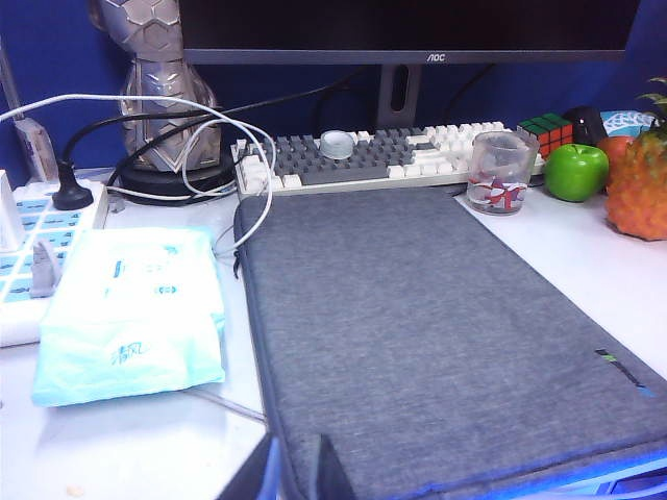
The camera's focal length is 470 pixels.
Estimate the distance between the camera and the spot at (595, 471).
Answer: 10.6 in
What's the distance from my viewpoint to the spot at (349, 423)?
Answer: 11.4 in
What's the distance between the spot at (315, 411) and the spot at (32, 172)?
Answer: 22.8 in
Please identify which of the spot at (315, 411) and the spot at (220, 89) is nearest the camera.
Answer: the spot at (315, 411)
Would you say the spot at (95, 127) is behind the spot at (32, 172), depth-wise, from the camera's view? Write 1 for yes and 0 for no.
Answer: 0
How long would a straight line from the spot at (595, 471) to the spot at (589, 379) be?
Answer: 3.0 in
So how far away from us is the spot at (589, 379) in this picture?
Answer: 12.9 in
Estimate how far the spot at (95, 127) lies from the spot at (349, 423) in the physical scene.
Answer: 17.4 in
